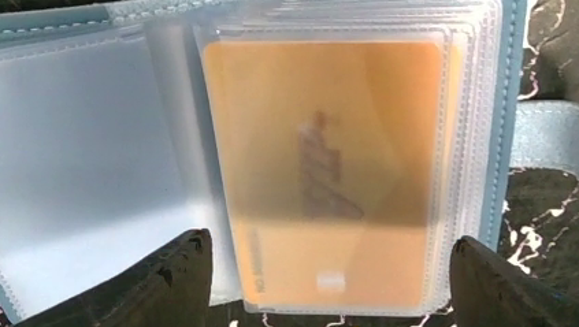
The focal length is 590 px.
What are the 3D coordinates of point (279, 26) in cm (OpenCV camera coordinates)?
(-0.2, -3.0, 13.2)

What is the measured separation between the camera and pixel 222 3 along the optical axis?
139 millimetres

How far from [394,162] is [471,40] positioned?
0.115 ft

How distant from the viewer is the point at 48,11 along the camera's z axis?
0.447 feet

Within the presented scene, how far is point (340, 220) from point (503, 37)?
0.063 metres

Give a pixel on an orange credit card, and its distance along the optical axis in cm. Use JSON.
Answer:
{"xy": [329, 173], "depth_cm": 15.1}

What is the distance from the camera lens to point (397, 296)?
174 millimetres

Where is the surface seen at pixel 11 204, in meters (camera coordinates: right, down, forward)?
(-0.069, 0.010, 0.153)

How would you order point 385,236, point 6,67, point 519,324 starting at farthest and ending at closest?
point 385,236 → point 6,67 → point 519,324

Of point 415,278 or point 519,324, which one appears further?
point 415,278

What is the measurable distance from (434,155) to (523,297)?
56 mm

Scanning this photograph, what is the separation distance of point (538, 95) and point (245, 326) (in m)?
0.127

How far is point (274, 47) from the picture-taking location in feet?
0.436

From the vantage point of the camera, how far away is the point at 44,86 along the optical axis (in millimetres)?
138

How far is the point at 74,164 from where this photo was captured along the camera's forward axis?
153 millimetres

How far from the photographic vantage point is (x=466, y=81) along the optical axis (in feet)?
0.447

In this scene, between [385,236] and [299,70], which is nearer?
[299,70]

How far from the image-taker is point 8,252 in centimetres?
16.1
